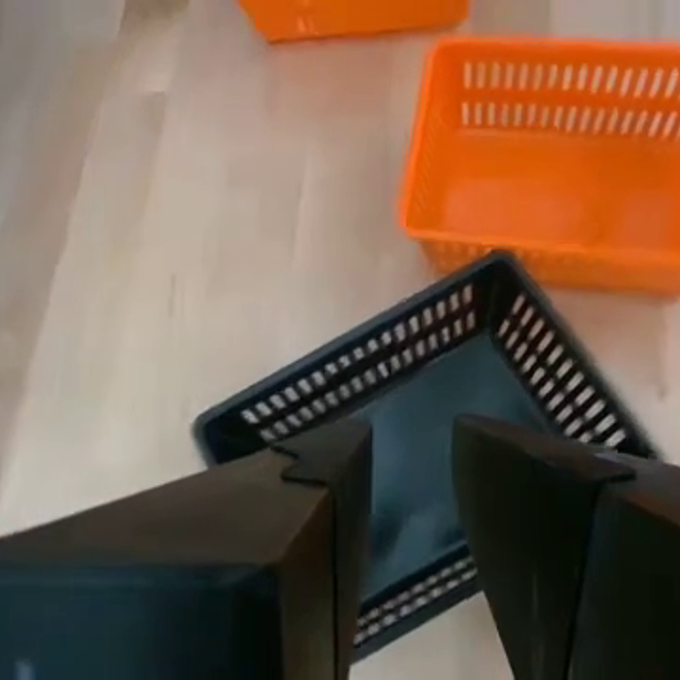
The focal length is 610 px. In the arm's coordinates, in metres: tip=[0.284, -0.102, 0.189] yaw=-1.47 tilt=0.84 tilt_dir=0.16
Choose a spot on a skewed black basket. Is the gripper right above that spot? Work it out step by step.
Skewed black basket: pixel (469, 350)
Spot straight below the gripper: (402, 585)
Gap right in the image ≈ 0.037 m
Gap up in the image ≈ 0.108 m
Image right, in the arm's axes = (cos(yaw), sin(yaw)) = (cos(-1.47), sin(-1.47)) = (0.101, -0.995)
Image up, in the arm's axes = (-sin(yaw), cos(yaw)) = (0.995, 0.101)
Move = gap right · image right + gap up · image up = 0.037 · (0.101, -0.995) + 0.108 · (0.995, 0.101) = (0.111, -0.026) m
New position = tip + move = (0.284, -0.102) + (0.111, -0.026) = (0.395, -0.128) m
Distance to move = √(0.111² + (-0.026)²) = 0.114 m
Lined up (within 0.02 m)? 0.114 ≥ 0.02, so no
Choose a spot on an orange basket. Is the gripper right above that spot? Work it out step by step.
Orange basket: pixel (592, 153)
Spot straight below the gripper: (402, 585)
Gap right in the image ≈ 0.114 m
Gap up in the image ≈ 0.221 m
Image right, in the arm's axes = (cos(yaw), sin(yaw)) = (cos(-1.47), sin(-1.47)) = (0.101, -0.995)
Image up, in the arm's axes = (-sin(yaw), cos(yaw)) = (0.995, 0.101)
Move = gap right · image right + gap up · image up = 0.114 · (0.101, -0.995) + 0.221 · (0.995, 0.101) = (0.231, -0.091) m
New position = tip + move = (0.284, -0.102) + (0.231, -0.091) = (0.515, -0.193) m
Distance to move = √(0.231² + (-0.091)²) = 0.248 m
Lined up (within 0.02 m)? 0.248 ≥ 0.02, so no
